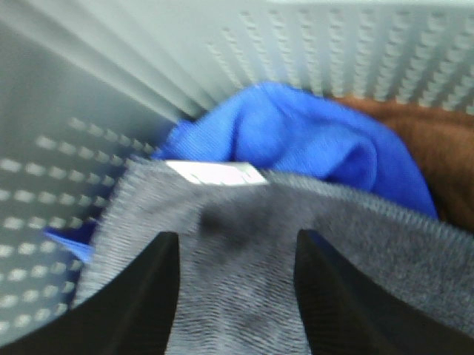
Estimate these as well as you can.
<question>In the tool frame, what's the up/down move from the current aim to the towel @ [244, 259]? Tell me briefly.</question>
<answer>Estimate: 1.7cm down.</answer>
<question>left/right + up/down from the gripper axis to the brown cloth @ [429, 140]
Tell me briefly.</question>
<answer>Just 9.0cm right and 2.1cm up.</answer>
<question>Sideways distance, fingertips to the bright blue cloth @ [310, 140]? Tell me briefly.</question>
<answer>Roughly 3.4cm right.</answer>
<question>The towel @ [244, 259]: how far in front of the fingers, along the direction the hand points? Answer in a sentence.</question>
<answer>That'd be 2.3cm.</answer>
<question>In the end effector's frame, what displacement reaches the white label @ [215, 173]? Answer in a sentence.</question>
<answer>0.8cm left, 1.5cm up and 3.7cm forward to get there.</answer>
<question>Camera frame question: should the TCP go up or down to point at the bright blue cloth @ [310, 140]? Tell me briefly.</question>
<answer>Up, as the camera sees it.</answer>
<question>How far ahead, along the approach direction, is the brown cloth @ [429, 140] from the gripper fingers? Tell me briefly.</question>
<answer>5.8cm in the pointing direction.</answer>
